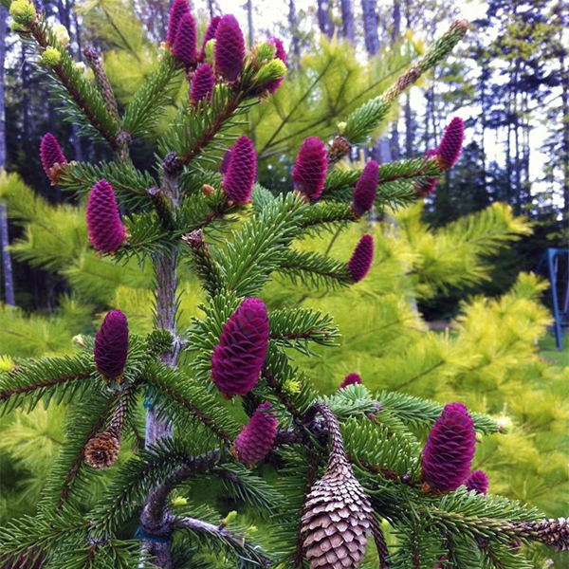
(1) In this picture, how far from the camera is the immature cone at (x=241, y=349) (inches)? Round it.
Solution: Around 15 inches.
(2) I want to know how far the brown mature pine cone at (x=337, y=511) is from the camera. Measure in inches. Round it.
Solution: Around 14 inches.
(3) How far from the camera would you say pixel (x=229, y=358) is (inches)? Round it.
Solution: Around 15 inches.
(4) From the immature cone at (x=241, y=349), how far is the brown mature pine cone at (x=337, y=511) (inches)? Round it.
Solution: Around 4 inches.
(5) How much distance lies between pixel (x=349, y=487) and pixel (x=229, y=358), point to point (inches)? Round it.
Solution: Around 4 inches.
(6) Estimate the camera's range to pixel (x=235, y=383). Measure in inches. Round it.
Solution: Around 15 inches.
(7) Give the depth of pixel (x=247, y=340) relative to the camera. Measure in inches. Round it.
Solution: Around 15 inches.
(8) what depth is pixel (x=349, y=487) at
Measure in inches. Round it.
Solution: Around 15 inches.
